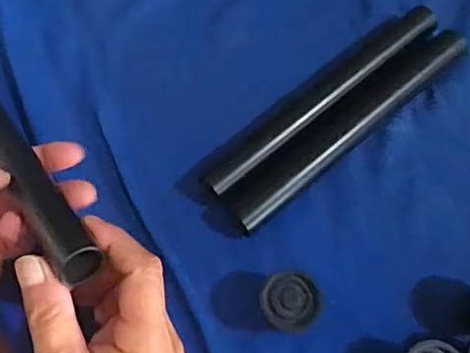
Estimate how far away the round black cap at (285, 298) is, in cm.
33.0
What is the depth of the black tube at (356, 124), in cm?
38.8
